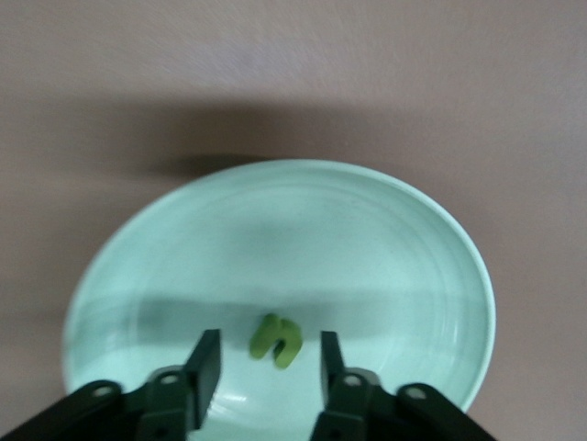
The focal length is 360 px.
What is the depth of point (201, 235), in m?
0.160
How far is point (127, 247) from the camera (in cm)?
14.1
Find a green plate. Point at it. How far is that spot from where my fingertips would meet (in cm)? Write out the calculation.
Where the fingertips would meet: at (272, 351), depth ≈ 16.4 cm
Green plate: at (337, 247), depth ≈ 17.2 cm
Ahead = object depth − fingertip depth = 17.2 − 16.4 = 0.8 cm
Right of the fingertips ≈ 3.1 cm
Down from the fingertips ≈ -4.7 cm
Straight-line distance = √(ahead² + right² + down²) = √(0.8² + 3.1² + (-4.7)²) = 5.7 cm
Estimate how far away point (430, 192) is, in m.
0.173
